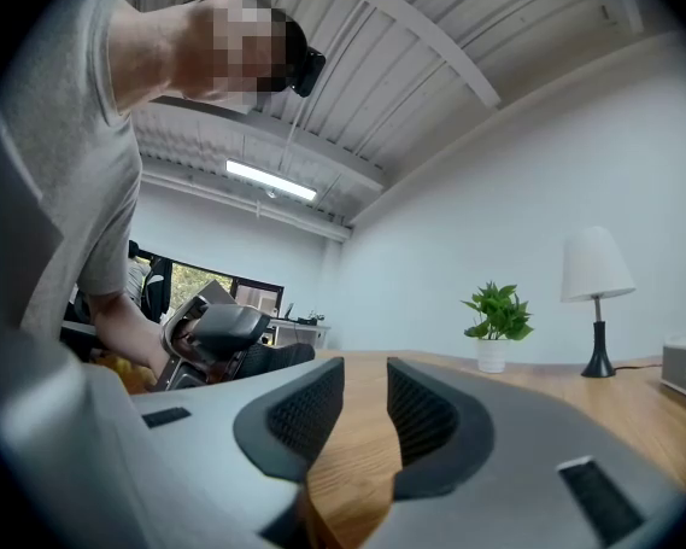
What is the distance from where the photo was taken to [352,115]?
65.32 inches

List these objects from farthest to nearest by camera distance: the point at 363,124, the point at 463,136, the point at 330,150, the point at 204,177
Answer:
the point at 204,177 → the point at 330,150 → the point at 363,124 → the point at 463,136

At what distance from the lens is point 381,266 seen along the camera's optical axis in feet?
7.516

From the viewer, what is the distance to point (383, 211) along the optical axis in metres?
2.492

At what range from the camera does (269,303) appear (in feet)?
11.252

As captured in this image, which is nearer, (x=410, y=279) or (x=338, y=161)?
(x=410, y=279)

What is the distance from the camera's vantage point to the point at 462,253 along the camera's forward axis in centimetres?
128.5

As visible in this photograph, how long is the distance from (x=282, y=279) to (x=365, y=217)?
6.432ft

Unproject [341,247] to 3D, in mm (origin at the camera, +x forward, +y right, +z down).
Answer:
(3631, -27, -532)

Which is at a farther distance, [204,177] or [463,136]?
[204,177]

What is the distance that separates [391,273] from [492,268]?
114.8 cm

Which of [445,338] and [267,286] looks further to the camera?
[267,286]

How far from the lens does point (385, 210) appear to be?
2463 mm

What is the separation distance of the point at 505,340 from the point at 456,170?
5.554 feet

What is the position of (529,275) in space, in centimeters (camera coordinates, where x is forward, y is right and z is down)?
(79.8, 114.2, 1.6)

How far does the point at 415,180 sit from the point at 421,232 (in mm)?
747

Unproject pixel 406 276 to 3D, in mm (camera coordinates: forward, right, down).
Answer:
(1834, 667, 27)

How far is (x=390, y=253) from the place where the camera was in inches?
85.93

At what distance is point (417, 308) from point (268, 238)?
3.023m

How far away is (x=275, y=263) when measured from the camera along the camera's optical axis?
11.427 feet

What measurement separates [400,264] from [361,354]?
1.435 m

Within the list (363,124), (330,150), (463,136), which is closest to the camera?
(463,136)

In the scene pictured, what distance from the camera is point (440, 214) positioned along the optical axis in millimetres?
1548
